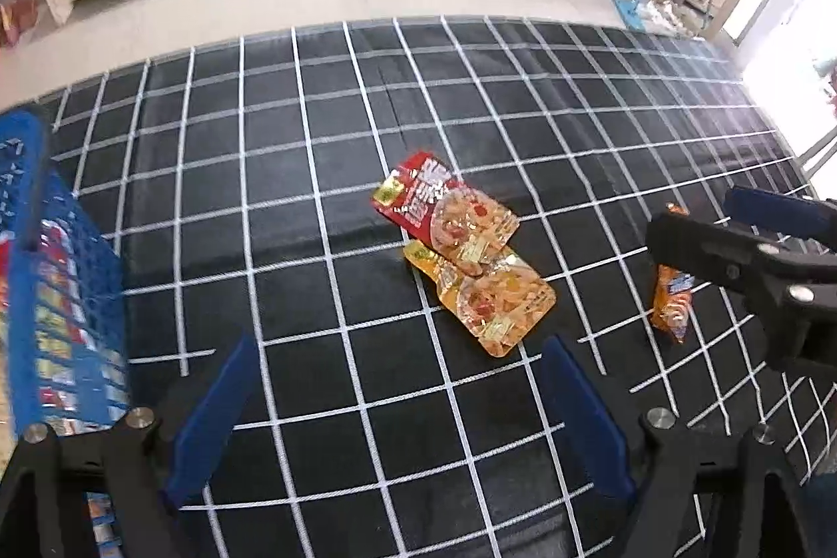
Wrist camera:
Q: Sorting by position in the frame with the lowest in the image listed first, which of the red snack pouch near [452, 217] or the orange packet near [500, 304] comes first?
A: the orange packet
Q: If y coordinates were measured upward from the bottom edge of the photo, which of the red snack pouch near [452, 217] or the orange packet near [500, 304] would have the smaller y?
A: the orange packet
